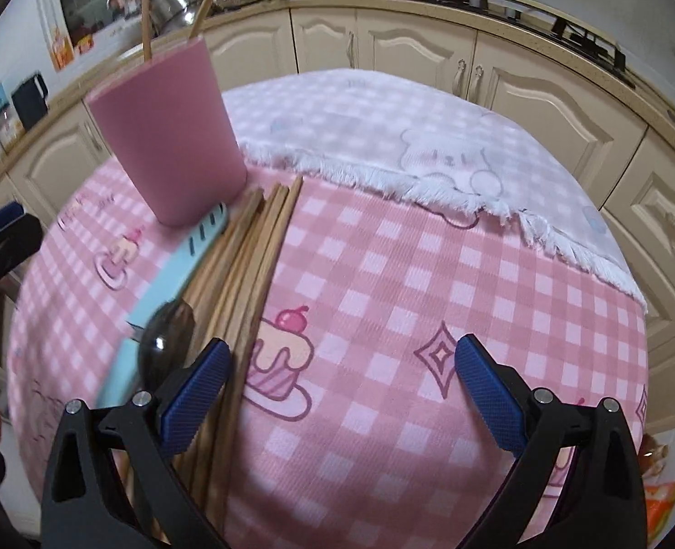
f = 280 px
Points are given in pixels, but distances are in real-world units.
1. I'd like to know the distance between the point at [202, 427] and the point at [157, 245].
12.7 centimetres
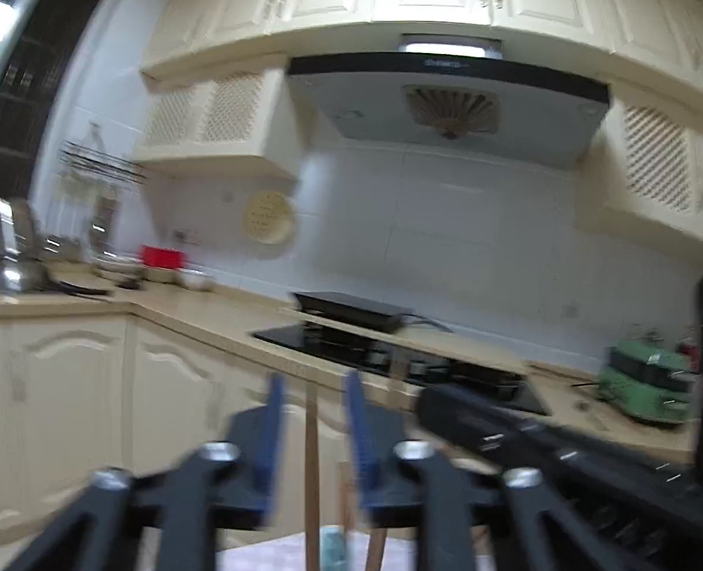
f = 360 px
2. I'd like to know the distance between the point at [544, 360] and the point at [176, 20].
215.2 centimetres
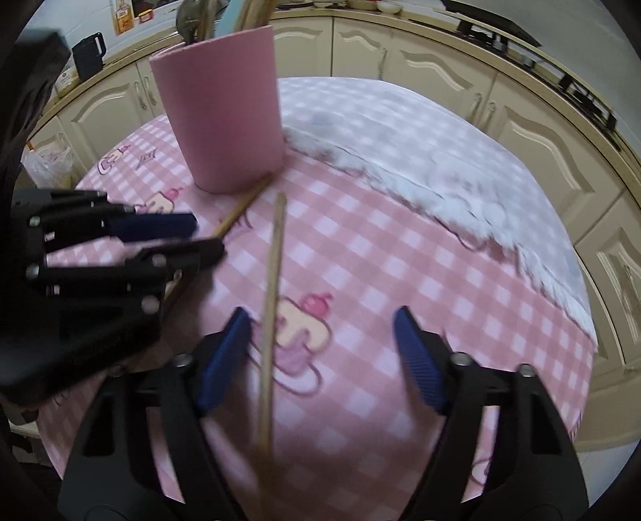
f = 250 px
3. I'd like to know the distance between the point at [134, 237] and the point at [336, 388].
13.8 centimetres
